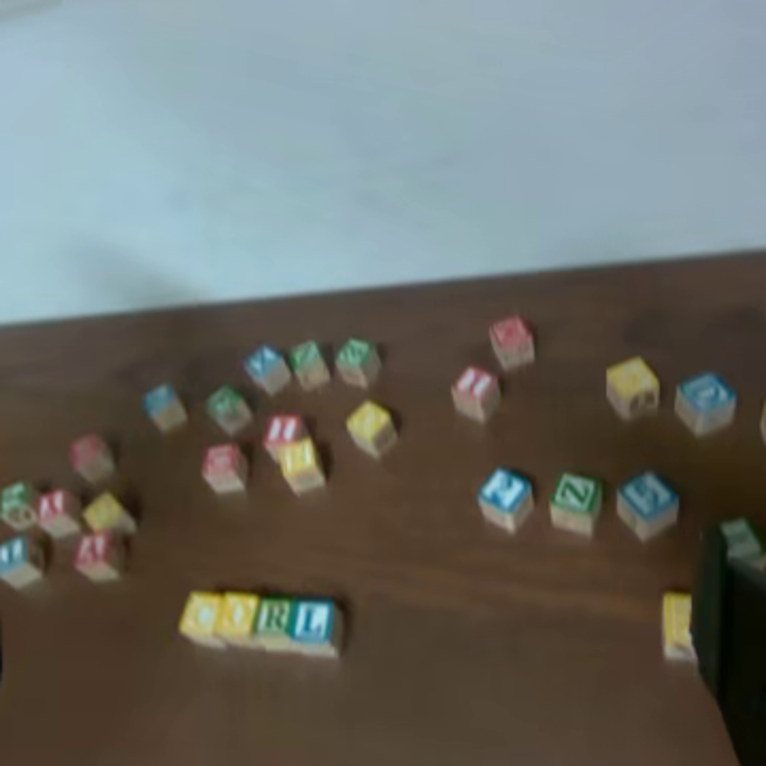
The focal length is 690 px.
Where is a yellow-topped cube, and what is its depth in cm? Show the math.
Position in the image: (635, 384)
Endpoints: (624, 363), (641, 414)
Size in pixels = √((641 − 624)² + (414 − 363)²) = 54 px
Real size ≈ 4.3 cm
Distance = focal length × real size ÷ size in pixels = 690 × 4.3 ÷ 54 = 54.9 cm
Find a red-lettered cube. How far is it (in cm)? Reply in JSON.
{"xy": [58, 511], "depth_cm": 64.7}
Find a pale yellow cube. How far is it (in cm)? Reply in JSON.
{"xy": [237, 603], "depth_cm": 53.1}
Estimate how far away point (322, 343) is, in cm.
72.2
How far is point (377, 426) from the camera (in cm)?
59.5
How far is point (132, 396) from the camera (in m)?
0.763
